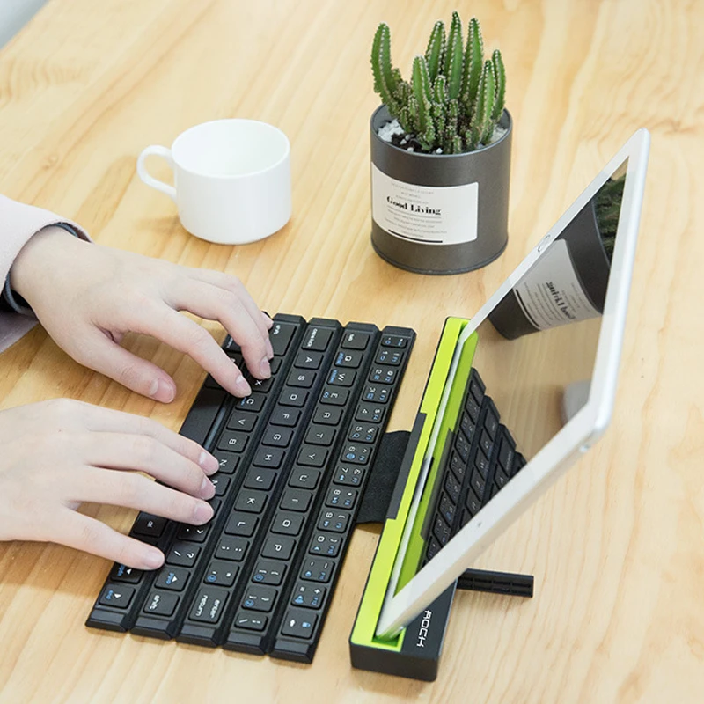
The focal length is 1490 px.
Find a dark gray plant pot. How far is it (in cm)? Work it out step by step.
Position in the image: (457, 208)
Opposite edges: (372, 197), (508, 211)
Size in the image = sqrt((508 - 372)^2 + (211 - 197)^2) = 137 px
Real size: about 8.4 cm
Depth = focal length * real size / size in the image = 1490 * 8.4 / 137 = 91.4 cm
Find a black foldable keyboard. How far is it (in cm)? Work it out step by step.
Position in the image: (268, 496)
Opposite edges: (184, 641), (369, 325)
Size in the image = sqrt((369 - 184)^2 + (641 - 325)^2) = 366 px
Real size: about 19.3 cm
Depth = focal length * real size / size in the image = 1490 * 19.3 / 366 = 78.6 cm
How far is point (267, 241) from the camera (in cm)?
99.0
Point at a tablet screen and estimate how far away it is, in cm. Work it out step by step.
Position in the image: (517, 376)
Opposite edges: (397, 590), (626, 161)
Size in the image = sqrt((626 - 397)^2 + (590 - 161)^2) = 486 px
Real size: about 24.4 cm
Depth = focal length * real size / size in the image = 1490 * 24.4 / 486 = 74.8 cm
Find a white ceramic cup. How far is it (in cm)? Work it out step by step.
Position in the image: (227, 179)
Opposite edges: (139, 157), (290, 195)
Size in the image = sqrt((290 - 139)^2 + (195 - 157)^2) = 156 px
Real size: about 10.3 cm
Depth = focal length * real size / size in the image = 1490 * 10.3 / 156 = 98.4 cm
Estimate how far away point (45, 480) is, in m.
0.771
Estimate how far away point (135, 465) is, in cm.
78.1
